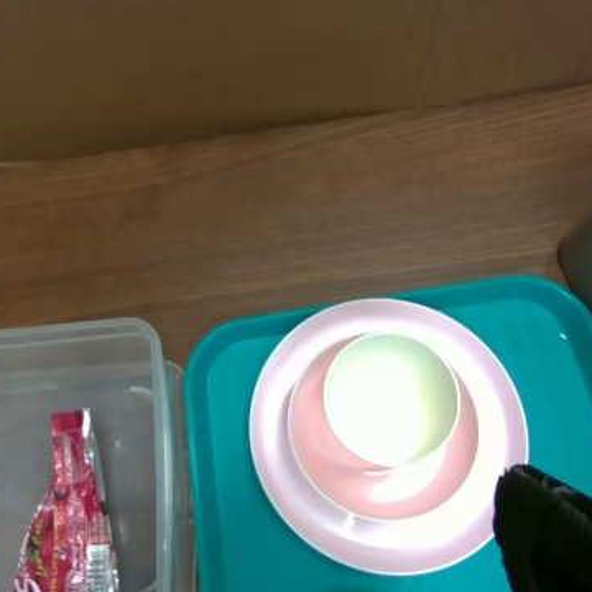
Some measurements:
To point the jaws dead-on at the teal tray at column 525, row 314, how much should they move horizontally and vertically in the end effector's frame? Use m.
Right by 0.213 m, then down by 0.116 m
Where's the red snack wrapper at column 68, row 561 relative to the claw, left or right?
Left
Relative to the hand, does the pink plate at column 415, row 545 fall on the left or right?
Right
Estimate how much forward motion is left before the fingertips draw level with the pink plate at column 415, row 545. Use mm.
166 mm
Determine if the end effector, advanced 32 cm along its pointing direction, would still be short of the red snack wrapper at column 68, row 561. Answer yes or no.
No
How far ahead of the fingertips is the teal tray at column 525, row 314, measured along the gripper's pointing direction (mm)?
285 mm
